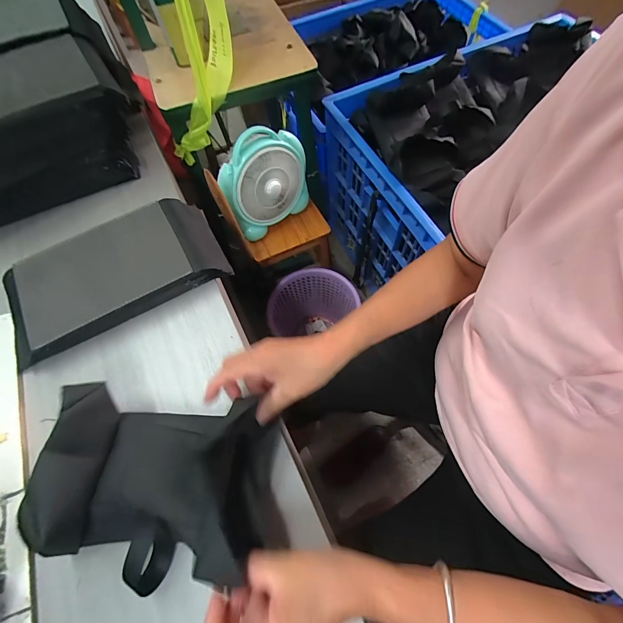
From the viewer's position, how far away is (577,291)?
0.678 feet

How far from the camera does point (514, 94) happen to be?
0.795 metres

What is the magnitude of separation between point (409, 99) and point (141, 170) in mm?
615

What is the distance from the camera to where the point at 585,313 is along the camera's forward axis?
0.664 ft

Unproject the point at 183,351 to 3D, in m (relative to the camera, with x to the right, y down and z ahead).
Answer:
(-0.172, 0.055, 0.442)

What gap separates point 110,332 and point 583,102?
536mm

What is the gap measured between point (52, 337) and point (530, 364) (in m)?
0.518

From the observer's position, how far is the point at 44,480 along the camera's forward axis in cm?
30.8

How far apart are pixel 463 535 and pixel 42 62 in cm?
91.1

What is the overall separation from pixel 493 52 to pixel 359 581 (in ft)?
3.770

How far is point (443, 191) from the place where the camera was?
0.733 m

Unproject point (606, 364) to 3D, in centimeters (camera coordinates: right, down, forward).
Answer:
(16.8, 3.0, 18.6)

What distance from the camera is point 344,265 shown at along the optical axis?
128.0cm

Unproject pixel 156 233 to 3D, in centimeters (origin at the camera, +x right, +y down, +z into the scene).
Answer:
(-23.1, -11.7, 49.0)

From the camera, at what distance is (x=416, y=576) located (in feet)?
0.929

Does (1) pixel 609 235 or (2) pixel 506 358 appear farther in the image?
(2) pixel 506 358

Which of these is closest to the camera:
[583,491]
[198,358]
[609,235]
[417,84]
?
[609,235]

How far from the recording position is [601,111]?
0.185 meters

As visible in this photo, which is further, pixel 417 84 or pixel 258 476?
pixel 417 84

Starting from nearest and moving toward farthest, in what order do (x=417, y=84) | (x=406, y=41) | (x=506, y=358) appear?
(x=506, y=358) → (x=417, y=84) → (x=406, y=41)

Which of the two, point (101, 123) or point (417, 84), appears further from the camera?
point (417, 84)

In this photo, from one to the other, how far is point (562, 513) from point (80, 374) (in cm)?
52.4

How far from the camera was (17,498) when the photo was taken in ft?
1.215
